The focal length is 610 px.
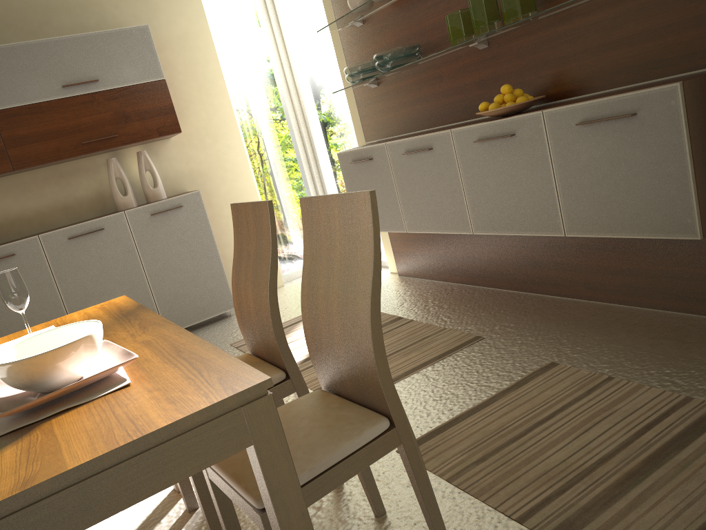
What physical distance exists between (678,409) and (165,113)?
3818mm

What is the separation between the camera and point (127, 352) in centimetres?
133

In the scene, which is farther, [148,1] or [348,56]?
[148,1]

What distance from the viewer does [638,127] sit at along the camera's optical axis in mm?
2285

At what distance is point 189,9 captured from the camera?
4.87m

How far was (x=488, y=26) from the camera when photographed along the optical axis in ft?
9.55

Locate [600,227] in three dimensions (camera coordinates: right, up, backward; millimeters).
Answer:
(1044, 158, -2575)

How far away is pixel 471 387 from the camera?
2600mm

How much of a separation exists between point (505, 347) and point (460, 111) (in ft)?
4.73

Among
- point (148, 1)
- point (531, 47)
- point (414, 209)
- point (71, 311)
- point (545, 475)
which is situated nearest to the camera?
point (545, 475)

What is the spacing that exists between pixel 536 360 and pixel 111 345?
1.88m

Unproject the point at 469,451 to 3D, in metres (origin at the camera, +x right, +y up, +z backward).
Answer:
(0.41, -0.65, -2.12)

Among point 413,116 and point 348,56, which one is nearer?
point 413,116

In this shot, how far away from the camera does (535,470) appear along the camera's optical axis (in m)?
1.93

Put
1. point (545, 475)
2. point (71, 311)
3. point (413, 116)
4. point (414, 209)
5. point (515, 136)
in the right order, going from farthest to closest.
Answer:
point (71, 311) > point (413, 116) > point (414, 209) > point (515, 136) > point (545, 475)

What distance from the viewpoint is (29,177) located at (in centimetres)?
437

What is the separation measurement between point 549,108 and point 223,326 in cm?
293

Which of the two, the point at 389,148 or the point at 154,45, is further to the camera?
the point at 154,45

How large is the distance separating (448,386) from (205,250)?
2.64m

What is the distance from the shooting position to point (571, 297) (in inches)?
130

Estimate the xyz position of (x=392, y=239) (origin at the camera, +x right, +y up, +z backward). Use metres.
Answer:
(0.30, 0.20, -4.63)

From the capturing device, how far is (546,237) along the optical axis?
3.31 m

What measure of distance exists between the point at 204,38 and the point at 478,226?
301 cm
